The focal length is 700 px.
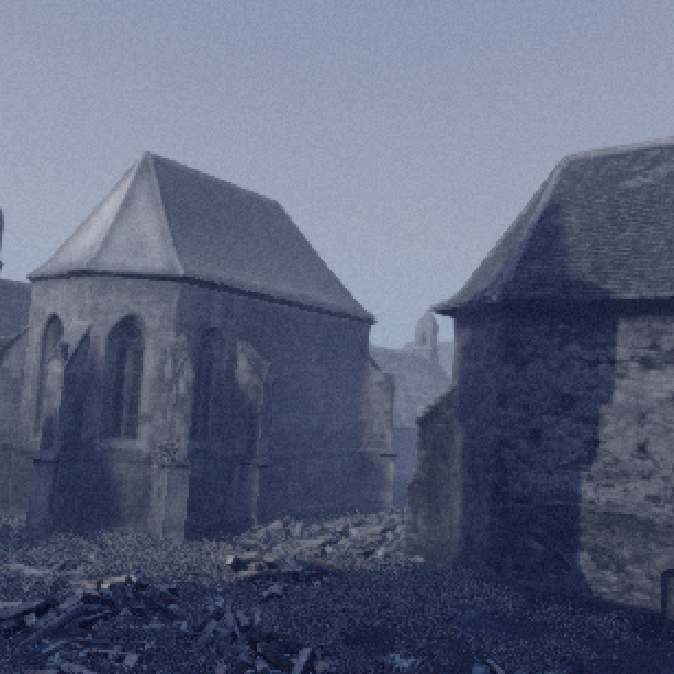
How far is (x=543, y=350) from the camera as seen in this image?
16919 mm

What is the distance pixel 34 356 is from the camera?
2077 centimetres

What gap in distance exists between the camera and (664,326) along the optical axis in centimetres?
1544

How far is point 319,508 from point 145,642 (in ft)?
46.2

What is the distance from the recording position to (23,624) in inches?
445

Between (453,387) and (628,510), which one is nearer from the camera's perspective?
(628,510)

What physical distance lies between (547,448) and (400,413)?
1369 inches

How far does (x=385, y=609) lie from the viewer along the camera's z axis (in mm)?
14434

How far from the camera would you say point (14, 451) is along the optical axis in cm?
2051

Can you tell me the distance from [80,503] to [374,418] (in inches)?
479

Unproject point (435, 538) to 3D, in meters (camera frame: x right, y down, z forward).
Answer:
(2.69, 5.67, 20.06)

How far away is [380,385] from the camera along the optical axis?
2790cm

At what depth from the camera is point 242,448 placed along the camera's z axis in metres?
21.7

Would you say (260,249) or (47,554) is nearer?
(47,554)

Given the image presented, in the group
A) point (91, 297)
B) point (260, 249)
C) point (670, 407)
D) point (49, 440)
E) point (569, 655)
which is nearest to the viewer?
point (569, 655)

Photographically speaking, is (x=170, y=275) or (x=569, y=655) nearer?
(x=569, y=655)

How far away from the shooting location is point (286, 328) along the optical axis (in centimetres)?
2424

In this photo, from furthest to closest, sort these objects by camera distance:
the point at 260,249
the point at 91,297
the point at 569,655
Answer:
the point at 260,249, the point at 91,297, the point at 569,655

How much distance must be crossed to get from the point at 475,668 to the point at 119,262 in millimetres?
14254

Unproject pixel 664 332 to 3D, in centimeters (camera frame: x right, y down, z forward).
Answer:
(688, -9, 1543)

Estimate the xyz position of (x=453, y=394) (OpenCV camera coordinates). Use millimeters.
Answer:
(3235, 1633, 20333)

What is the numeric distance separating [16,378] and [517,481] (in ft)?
48.2

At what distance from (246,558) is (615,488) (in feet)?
27.5
